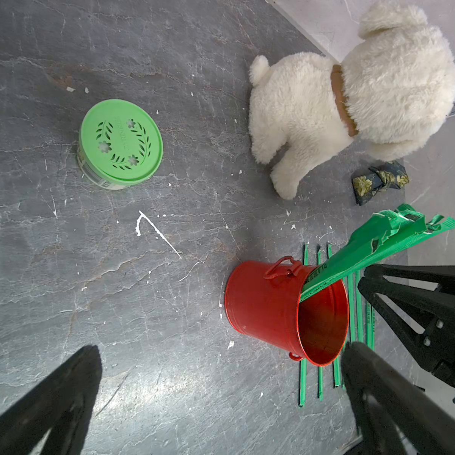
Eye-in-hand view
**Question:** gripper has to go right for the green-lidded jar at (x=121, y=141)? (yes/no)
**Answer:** No

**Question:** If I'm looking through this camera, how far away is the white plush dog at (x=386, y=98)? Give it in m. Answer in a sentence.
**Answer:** In this image, the depth of the white plush dog at (x=386, y=98) is roughly 0.269m.

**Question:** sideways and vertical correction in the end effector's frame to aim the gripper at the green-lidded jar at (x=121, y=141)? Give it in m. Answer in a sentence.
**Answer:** Aligning the claw with the green-lidded jar at (x=121, y=141) in the tool frame takes 0.085m left and 0.045m up.

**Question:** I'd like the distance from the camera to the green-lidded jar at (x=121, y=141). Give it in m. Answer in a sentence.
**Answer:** In camera coordinates, the green-lidded jar at (x=121, y=141) has a depth of 0.214m.

